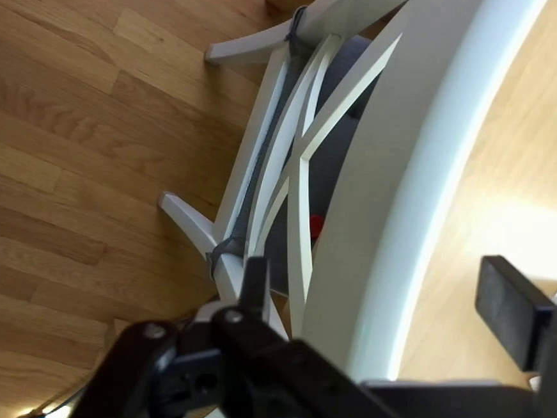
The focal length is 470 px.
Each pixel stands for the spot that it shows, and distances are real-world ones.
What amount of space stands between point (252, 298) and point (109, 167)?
0.956m

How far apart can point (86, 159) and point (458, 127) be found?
93.5cm

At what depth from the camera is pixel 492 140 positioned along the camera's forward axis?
0.412 metres

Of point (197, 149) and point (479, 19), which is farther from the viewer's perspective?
point (197, 149)

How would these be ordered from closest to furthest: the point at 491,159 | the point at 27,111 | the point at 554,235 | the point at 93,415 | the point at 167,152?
1. the point at 93,415
2. the point at 491,159
3. the point at 554,235
4. the point at 27,111
5. the point at 167,152

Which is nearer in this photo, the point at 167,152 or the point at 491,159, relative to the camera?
the point at 491,159

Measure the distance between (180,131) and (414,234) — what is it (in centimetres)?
92.5

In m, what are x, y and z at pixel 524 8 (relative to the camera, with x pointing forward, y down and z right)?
(0.184, -0.079, 0.096)

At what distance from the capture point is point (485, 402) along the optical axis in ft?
0.290

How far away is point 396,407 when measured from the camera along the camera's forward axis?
0.088 meters

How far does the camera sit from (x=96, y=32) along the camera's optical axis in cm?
94.9

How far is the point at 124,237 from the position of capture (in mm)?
1054

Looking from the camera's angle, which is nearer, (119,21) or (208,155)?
(119,21)

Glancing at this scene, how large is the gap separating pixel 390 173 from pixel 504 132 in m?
0.268

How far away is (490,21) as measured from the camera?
0.607 ft

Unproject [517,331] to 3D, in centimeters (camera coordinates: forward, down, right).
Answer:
(13.4, 3.6, 6.9)

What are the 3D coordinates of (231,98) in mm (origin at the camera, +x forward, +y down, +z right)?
(1082, -253, -106)

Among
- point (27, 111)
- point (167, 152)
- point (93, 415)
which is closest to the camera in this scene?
point (93, 415)

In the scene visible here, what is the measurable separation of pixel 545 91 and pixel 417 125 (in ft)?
0.986

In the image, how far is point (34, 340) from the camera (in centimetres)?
102.9

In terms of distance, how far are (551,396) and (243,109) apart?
1.060 metres

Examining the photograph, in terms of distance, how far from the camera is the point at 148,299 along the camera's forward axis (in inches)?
43.60

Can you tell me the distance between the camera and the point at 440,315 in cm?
43.1
